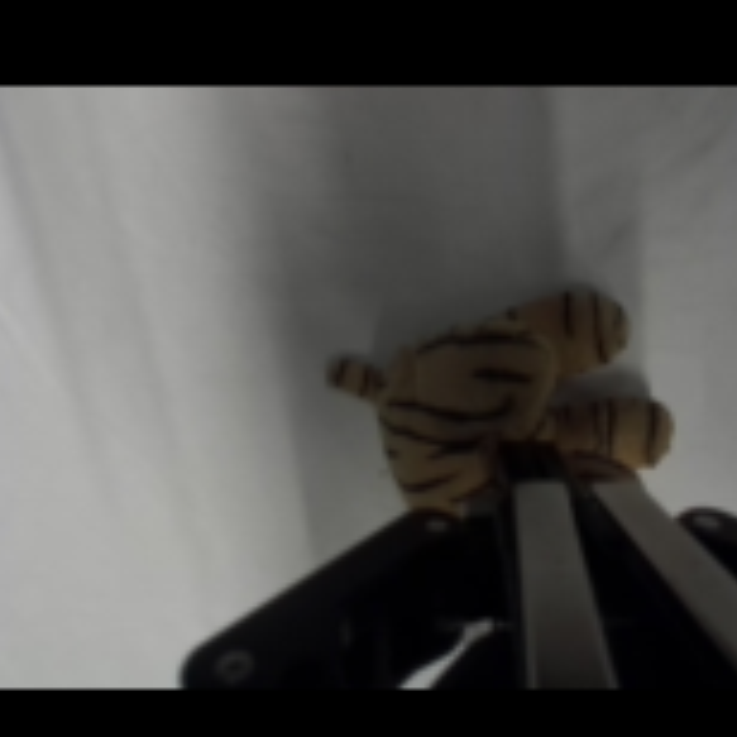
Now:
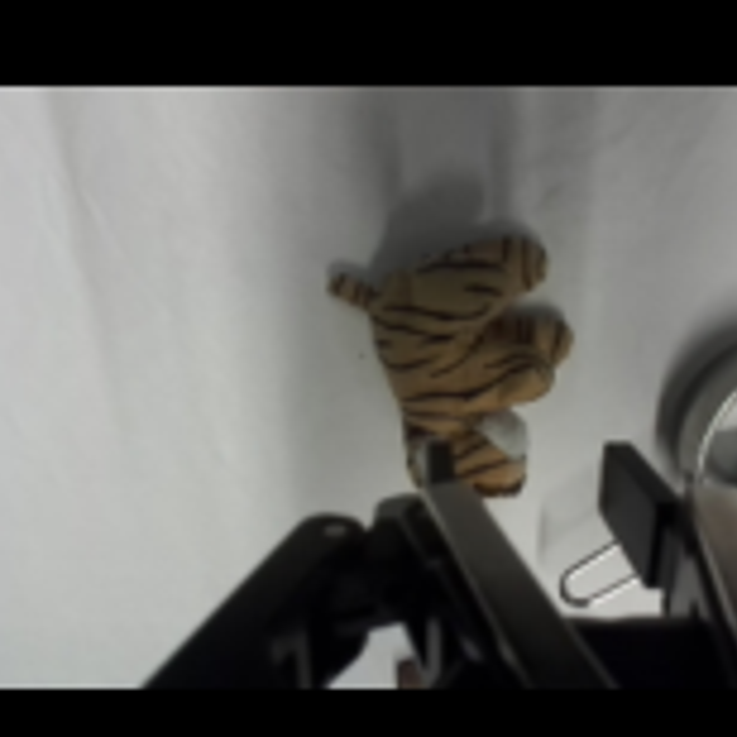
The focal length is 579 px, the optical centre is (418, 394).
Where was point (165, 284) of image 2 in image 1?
[117, 406]
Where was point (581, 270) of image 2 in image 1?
[671, 331]
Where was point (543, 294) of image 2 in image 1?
[625, 366]
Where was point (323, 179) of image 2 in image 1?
[310, 249]
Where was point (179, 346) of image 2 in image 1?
[143, 483]
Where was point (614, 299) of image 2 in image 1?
[721, 364]
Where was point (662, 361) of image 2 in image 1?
out of view
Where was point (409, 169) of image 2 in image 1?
[424, 224]
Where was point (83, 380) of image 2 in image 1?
[26, 536]
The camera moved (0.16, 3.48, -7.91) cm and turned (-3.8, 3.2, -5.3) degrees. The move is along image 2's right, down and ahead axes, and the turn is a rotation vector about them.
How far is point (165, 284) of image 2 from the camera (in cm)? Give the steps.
Match in image 1: (117, 406)
Lens distortion: small
With the camera's turn undone = (117, 406) rotated by (3.8, -3.2, 5.3) degrees = (76, 337)
Shift in x = 76 - 165 = -89 px
Pixels from centre = 76 - 418 = -342 px
Depth = (focal length * move right - pixels from centre * move ahead) / shift = (579 * 0.16 - (-342) * (-7.91)) / (-89) = (92.64 - 2705.22) / (-89) = -2612.58 / (-89) = 29.4 cm
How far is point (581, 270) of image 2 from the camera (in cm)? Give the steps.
Match in image 1: (671, 331)
Lens distortion: small
With the camera's turn undone = (671, 331) rotated by (3.8, -3.2, 5.3) degrees = (642, 316)
Shift in x = 642 - 581 = 61 px
Pixels from centre = 642 - 418 = 224 px
Depth = (focal length * move right - pixels from centre * move ahead) / shift = (579 * 0.16 - 224 * (-7.91)) / 61 = (92.64 - (-1771.84)) / 61 = 1864.48 / 61 = 30.6 cm
